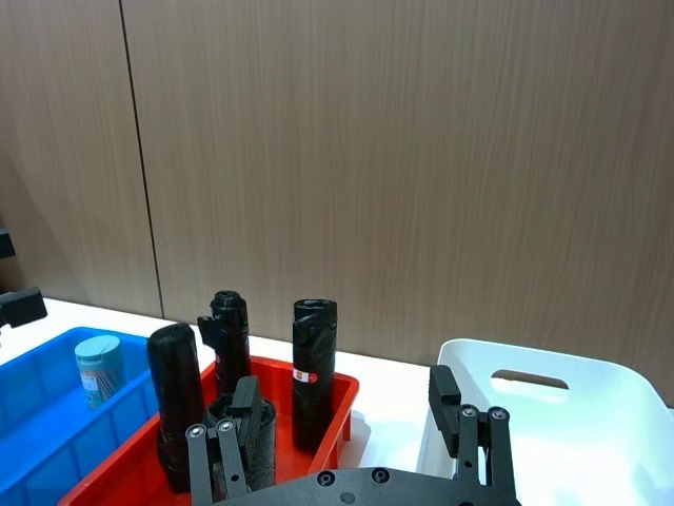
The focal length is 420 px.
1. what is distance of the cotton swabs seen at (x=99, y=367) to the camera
approximately 48.7cm
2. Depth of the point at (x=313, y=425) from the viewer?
approximately 44.0cm
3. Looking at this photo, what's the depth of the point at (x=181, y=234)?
approximately 68.9cm
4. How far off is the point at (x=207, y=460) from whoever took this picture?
approximately 12.5cm
